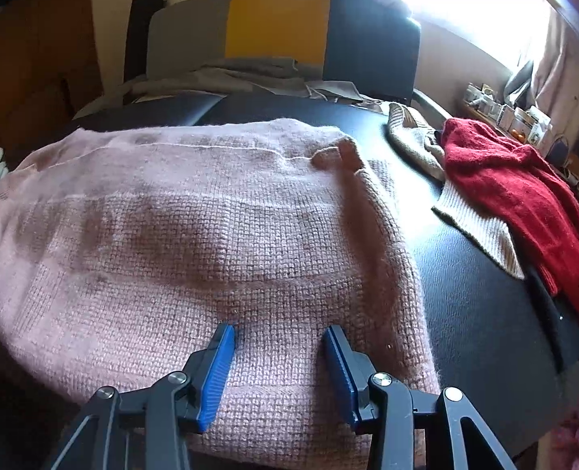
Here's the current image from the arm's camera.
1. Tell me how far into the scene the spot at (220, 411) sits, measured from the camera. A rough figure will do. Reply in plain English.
The spot at (220, 411) has a depth from the camera of 8 centimeters.
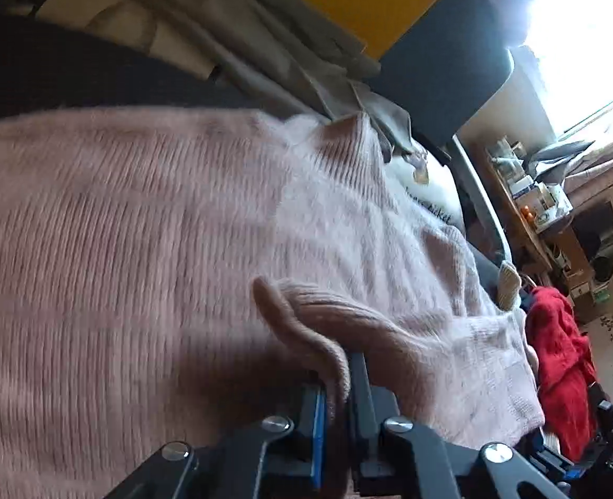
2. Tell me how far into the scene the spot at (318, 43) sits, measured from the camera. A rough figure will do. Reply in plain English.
The spot at (318, 43) has a depth from the camera of 54 centimeters.
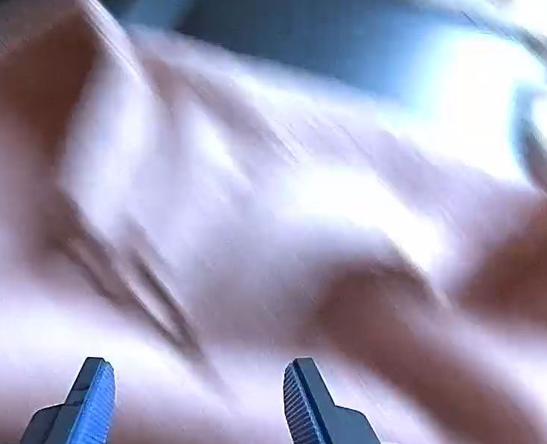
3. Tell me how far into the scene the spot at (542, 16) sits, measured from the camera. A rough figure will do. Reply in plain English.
The spot at (542, 16) has a depth from the camera of 55 centimeters.
